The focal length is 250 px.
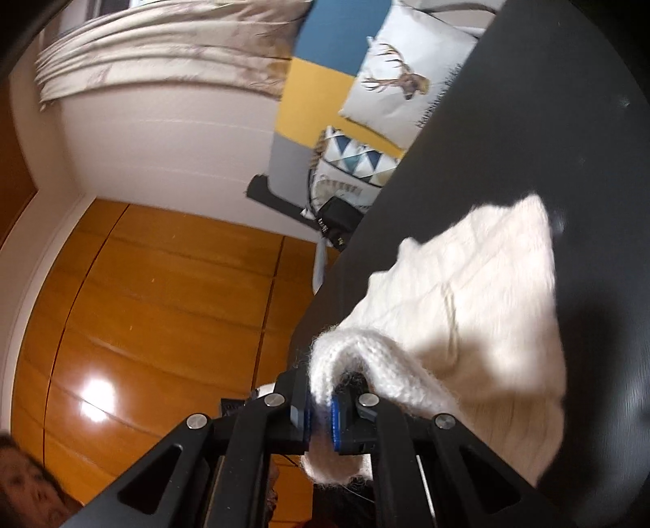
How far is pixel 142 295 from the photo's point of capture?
132.0cm

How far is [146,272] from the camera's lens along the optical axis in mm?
1397

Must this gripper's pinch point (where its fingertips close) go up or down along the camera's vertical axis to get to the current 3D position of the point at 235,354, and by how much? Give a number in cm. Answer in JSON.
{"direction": "down", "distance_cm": 37.3}

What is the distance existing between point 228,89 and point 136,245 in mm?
1258

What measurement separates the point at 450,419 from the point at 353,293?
484mm

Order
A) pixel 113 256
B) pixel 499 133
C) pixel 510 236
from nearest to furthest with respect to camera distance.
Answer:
pixel 510 236, pixel 499 133, pixel 113 256

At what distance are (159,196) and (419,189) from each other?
76.68 inches

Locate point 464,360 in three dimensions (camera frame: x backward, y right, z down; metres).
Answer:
(-0.182, 0.125, 0.067)

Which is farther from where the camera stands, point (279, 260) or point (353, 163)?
point (279, 260)

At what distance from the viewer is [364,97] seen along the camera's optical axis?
64.6 cm

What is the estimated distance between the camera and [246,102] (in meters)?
1.004

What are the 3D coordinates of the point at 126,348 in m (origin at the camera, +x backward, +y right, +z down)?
(-1.132, -1.169, 0.392)

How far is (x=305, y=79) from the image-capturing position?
727 mm

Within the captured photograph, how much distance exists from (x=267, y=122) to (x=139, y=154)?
0.985 meters

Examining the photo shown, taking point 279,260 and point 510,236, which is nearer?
point 510,236

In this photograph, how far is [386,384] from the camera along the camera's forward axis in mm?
91

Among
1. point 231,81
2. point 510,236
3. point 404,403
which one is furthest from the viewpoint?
point 231,81

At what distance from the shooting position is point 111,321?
1165 mm

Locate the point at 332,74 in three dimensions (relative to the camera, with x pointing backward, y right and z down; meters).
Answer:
(-0.678, 0.045, -0.770)

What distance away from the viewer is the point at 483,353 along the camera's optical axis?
0.166 m

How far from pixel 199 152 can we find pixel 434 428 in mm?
1679

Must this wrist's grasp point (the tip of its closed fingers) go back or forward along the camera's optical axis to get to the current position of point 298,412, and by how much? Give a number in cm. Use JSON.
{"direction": "back", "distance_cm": 5.6}

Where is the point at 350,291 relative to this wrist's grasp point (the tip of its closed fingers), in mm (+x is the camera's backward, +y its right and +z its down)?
(-445, 69, -18)

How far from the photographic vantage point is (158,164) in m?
1.322

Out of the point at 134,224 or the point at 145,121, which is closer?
the point at 145,121

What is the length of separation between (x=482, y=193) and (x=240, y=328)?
1.424m

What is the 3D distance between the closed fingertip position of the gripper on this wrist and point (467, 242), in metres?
0.185
